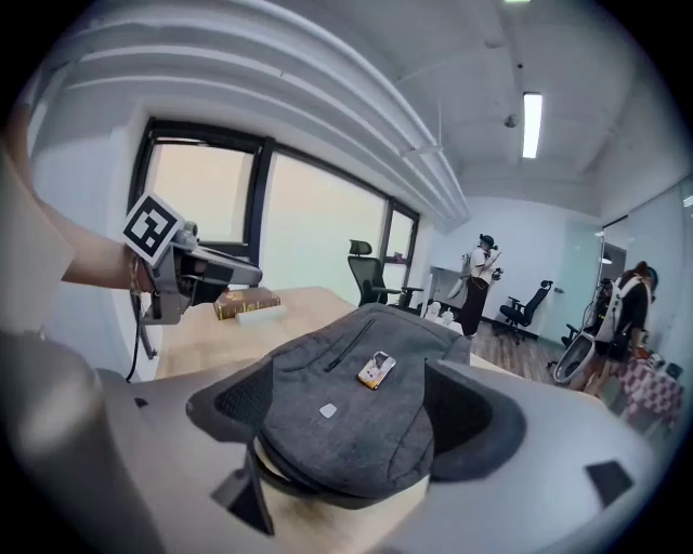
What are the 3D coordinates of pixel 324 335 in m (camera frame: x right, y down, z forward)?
(-0.049, 0.128, 0.365)

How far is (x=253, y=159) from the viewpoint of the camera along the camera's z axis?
38.09 inches

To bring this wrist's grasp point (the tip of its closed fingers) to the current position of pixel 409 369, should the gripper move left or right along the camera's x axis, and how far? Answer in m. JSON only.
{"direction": "right", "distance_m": 0.129}

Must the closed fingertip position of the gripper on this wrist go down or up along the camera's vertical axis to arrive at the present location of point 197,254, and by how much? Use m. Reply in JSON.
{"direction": "up", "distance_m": 0.083}

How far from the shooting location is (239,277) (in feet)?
0.667

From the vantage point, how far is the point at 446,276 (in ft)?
9.991

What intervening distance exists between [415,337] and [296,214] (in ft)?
4.454

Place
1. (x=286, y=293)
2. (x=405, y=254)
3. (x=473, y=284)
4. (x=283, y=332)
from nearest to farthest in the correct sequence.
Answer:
1. (x=283, y=332)
2. (x=286, y=293)
3. (x=473, y=284)
4. (x=405, y=254)

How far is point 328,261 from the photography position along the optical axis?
1.698 metres

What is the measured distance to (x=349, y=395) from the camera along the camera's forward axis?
235 mm

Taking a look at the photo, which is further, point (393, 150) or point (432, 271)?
point (432, 271)

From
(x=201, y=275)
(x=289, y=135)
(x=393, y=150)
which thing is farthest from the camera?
(x=393, y=150)

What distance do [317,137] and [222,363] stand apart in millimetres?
1382

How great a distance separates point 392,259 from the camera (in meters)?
2.452

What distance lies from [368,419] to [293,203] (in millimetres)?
1484

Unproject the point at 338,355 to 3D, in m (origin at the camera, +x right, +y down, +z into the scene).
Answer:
(-0.015, 0.155, 0.322)

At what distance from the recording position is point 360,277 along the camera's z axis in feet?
5.376

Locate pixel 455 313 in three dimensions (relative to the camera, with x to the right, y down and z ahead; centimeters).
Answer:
(219.8, 65.8, 290.5)

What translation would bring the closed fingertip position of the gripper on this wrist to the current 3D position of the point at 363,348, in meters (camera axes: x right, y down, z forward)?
(0.044, 0.093, 0.227)

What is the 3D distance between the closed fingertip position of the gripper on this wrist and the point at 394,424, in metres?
0.190

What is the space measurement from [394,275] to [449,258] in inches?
54.37

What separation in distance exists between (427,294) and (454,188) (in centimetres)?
154.8

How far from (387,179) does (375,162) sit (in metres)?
0.237

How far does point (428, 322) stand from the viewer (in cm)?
38.2

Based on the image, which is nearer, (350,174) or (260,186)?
(260,186)

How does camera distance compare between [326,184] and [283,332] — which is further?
[326,184]

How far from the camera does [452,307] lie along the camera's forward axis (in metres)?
3.029
